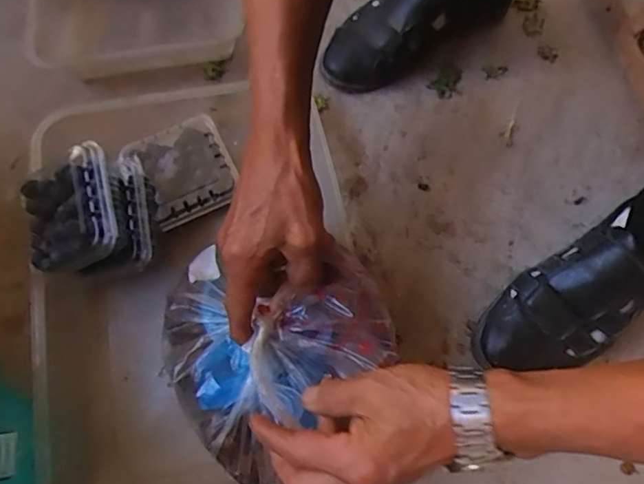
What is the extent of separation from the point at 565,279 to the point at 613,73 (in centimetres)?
30.7

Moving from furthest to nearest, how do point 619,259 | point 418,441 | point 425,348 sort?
point 425,348 → point 619,259 → point 418,441

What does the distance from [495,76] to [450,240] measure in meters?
0.226

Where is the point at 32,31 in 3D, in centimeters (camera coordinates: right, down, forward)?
(-31.0, -22.6, 52.1)

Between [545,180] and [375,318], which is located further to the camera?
[545,180]

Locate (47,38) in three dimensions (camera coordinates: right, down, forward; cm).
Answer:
(-30.5, -22.6, 54.1)

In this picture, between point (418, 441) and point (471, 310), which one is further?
point (471, 310)

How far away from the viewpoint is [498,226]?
0.539 meters

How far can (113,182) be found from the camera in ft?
1.416

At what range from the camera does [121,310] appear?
0.480 meters

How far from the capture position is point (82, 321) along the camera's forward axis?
48.2cm

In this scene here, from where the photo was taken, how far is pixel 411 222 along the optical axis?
0.536 meters

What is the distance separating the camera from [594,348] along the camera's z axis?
461 mm

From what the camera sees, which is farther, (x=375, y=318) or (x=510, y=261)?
(x=510, y=261)

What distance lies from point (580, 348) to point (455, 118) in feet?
0.930

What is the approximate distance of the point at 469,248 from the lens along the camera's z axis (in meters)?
0.530

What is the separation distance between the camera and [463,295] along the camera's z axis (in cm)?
51.3

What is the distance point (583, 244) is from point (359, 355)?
9.58 inches

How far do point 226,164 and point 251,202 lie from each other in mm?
187

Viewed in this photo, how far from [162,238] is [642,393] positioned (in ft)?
1.356

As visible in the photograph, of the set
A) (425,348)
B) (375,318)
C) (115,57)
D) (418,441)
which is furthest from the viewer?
(115,57)

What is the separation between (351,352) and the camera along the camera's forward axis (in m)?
0.374

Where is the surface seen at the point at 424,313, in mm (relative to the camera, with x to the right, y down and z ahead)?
(104, 72, 504)
